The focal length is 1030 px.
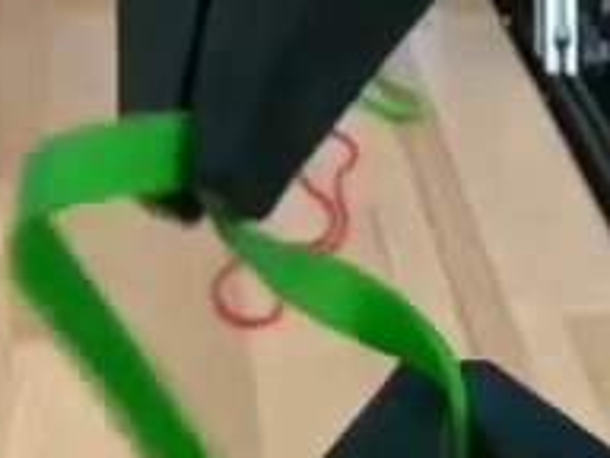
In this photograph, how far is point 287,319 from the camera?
0.435m

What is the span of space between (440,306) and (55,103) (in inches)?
8.71

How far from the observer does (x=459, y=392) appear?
0.095 metres

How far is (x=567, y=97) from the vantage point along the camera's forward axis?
0.589 m

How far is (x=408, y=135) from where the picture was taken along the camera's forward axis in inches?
21.49

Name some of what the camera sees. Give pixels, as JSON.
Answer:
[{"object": "green rubber band", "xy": [125, 281]}]

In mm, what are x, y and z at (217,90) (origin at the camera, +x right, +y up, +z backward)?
(-8, 12, -92)

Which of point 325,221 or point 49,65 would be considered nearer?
point 325,221

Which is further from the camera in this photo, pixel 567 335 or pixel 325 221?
pixel 325 221

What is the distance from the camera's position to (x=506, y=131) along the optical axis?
1.833ft

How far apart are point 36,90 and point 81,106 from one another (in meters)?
0.026

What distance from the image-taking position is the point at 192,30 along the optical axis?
9.4cm

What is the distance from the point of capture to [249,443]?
38.5 centimetres

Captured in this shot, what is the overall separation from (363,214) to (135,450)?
0.171 metres

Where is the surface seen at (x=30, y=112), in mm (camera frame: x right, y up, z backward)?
(-137, 58, -515)

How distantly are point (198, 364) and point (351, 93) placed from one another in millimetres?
326

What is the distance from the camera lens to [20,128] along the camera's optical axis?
0.503 meters

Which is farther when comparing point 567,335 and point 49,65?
point 49,65
